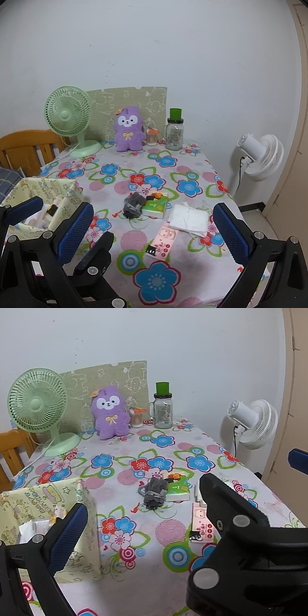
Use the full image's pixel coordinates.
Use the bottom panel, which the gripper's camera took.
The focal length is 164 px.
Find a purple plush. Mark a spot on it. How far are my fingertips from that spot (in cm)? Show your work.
Where the fingertips would meet: pixel (149, 501), depth ~ 13.1 cm
Purple plush: pixel (110, 415), depth ~ 58.5 cm
Ahead = object depth - fingertip depth = 58.5 - 13.1 = 45.4 cm
Right of the fingertips ~ -14.5 cm
Down from the fingertips ~ -19.8 cm
Total distance = sqrt(ahead**2 + right**2 + down**2) = sqrt(45.4**2 + (-14.5)**2 + (-19.8)**2) = 51.6 cm
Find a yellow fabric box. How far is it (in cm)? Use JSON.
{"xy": [41, 504], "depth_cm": 25.8}
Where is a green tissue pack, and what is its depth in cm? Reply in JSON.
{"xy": [179, 490], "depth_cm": 32.7}
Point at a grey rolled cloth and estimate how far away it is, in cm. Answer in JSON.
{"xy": [154, 491], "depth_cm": 30.9}
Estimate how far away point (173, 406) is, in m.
0.762
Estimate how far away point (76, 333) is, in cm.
47.0
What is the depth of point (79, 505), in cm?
10.5
